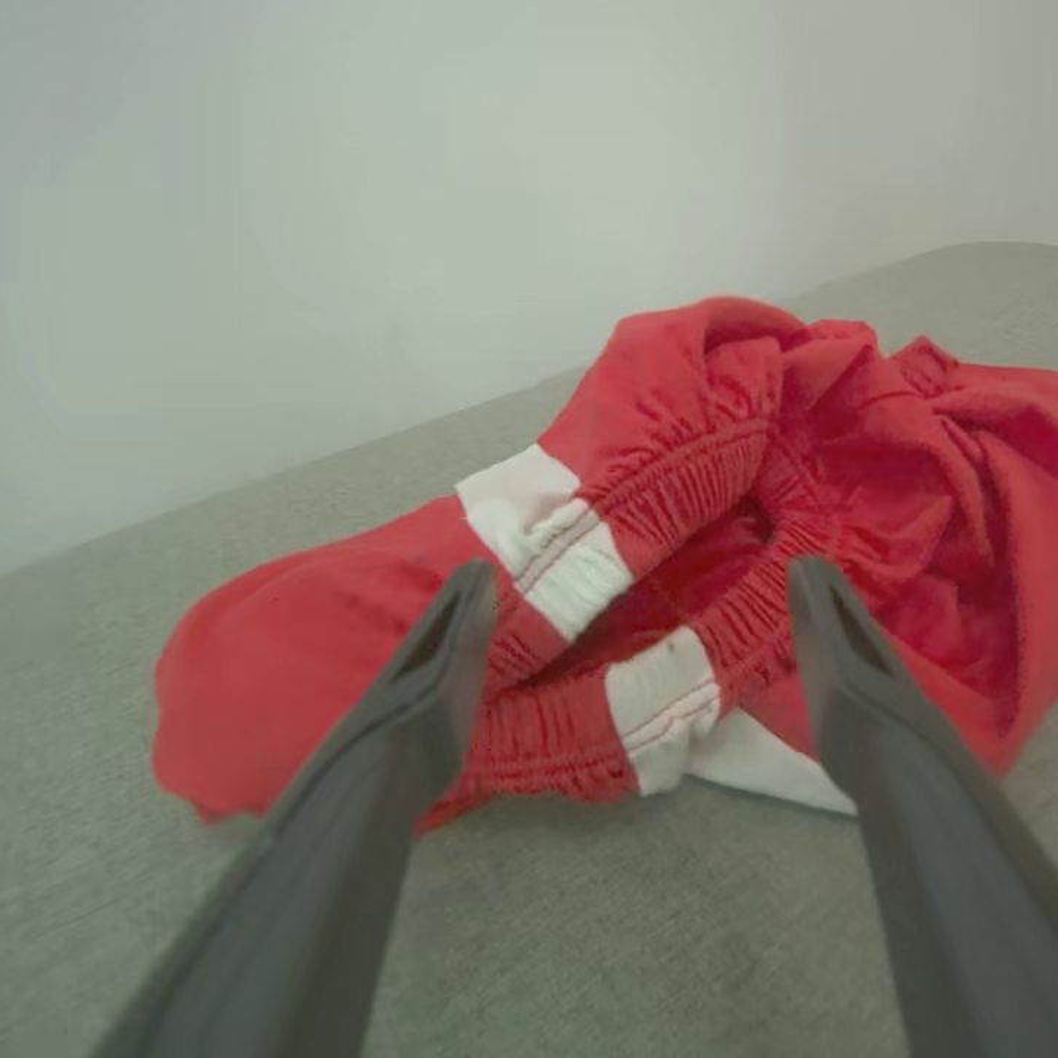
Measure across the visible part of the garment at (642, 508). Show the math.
Physical size ≈ 10.9 cm
Opposite edges: (634, 317), (655, 792)
Apparent size = √((655 - 634)² + (792 - 317)²) = 475 px
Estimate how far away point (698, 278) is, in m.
0.62
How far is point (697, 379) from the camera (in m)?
0.16
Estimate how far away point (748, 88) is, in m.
0.57
